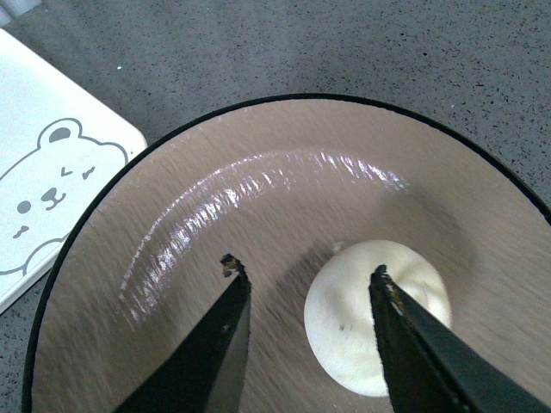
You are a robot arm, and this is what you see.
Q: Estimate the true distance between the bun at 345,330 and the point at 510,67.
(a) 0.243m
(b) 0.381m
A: (a)
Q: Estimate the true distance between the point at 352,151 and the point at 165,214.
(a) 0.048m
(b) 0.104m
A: (b)
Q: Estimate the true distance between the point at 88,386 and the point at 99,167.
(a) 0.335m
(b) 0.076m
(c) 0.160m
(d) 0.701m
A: (c)
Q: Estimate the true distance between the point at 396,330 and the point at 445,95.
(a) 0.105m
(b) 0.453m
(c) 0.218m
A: (c)
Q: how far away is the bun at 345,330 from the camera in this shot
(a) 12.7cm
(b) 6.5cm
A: (a)
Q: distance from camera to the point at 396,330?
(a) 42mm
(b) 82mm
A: (b)
